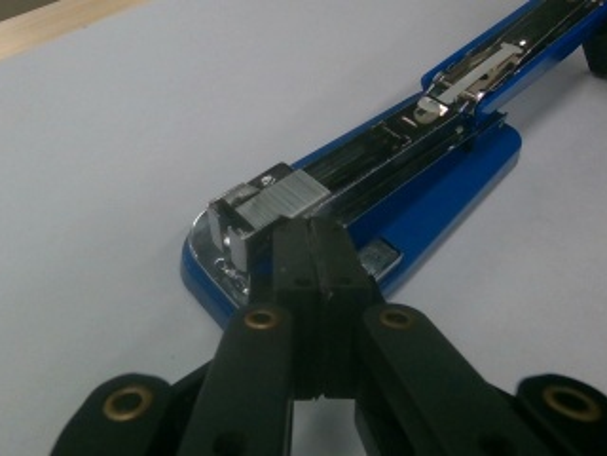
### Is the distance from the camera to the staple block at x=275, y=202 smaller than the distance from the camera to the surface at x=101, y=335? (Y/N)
Y

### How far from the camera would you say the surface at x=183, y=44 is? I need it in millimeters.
221 millimeters

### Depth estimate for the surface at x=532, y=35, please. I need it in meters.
0.17 meters

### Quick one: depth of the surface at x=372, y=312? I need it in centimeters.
7 centimeters

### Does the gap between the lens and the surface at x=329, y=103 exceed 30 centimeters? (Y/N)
N

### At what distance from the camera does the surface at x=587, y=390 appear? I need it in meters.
0.06 meters

